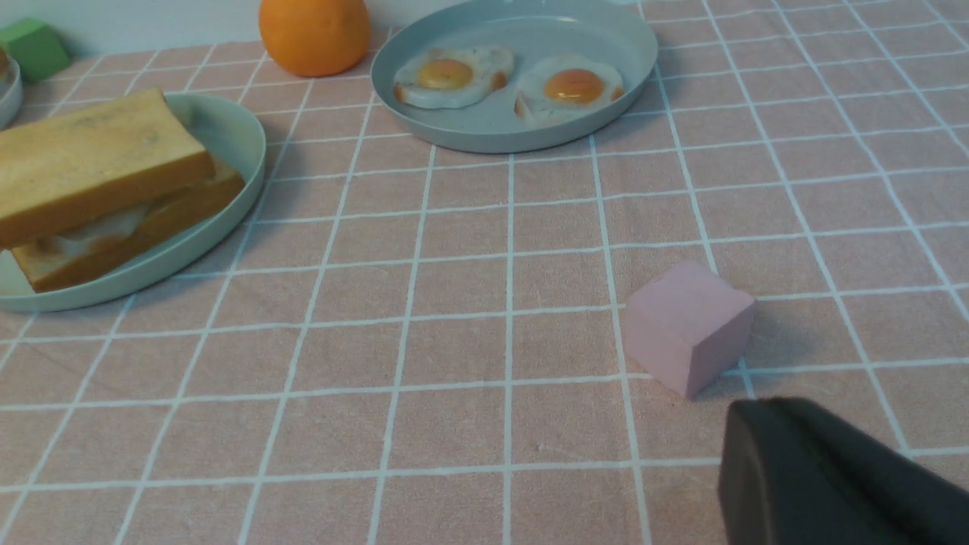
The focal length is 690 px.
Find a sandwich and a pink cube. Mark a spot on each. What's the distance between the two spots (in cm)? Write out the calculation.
Sandwich: pixel (98, 166), depth ≈ 35.4 cm
Pink cube: pixel (685, 325), depth ≈ 25.1 cm
Gap across the image ≈ 28.4 cm
Depth gap = 35.4 − 25.1 = 10.3 cm
Total distance = √(gap across the image² + depth gap²) = √(28.4² + 10.3²) = 30.2 cm
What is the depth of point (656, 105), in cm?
41.7
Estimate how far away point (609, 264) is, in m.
0.327
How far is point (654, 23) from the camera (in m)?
0.489
